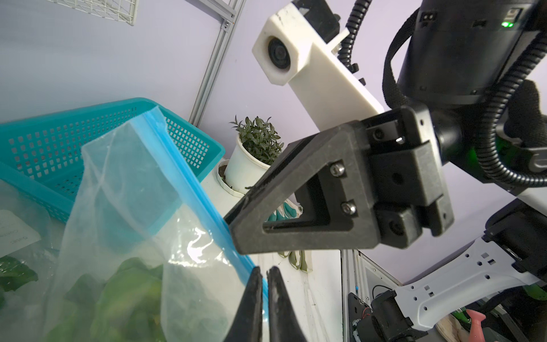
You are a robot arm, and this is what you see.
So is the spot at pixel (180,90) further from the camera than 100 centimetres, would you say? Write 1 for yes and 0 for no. 0
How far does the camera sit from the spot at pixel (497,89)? 11.5 centimetres.
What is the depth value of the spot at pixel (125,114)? 46.6 centimetres.
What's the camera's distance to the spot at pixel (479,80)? 11.7 centimetres.
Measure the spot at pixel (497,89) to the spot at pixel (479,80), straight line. 1.0 centimetres.
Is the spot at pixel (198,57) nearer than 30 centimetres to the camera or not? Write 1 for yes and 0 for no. 0
